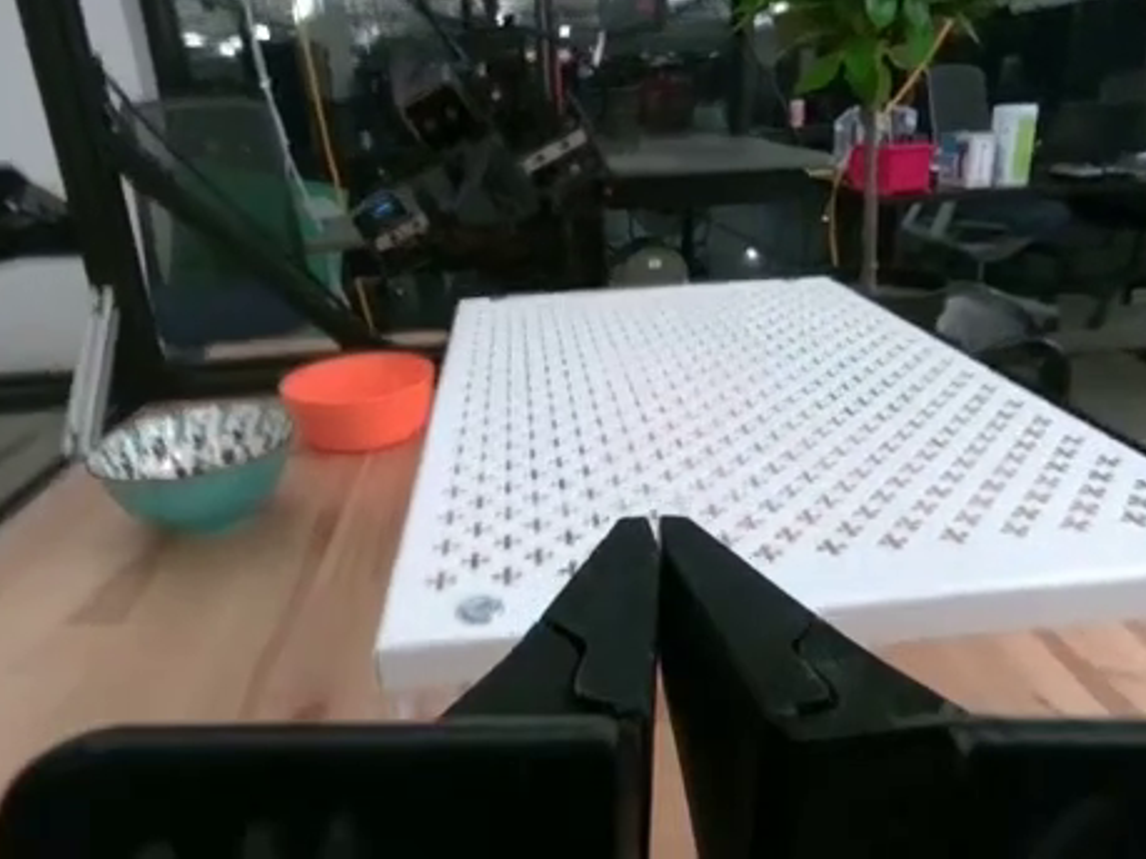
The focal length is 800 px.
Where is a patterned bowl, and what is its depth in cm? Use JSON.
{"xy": [188, 480], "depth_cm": 46.0}
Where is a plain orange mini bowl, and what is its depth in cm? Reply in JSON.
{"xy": [383, 413], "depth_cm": 61.1}
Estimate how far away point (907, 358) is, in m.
0.338
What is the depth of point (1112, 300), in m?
3.352
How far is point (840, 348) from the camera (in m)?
0.361
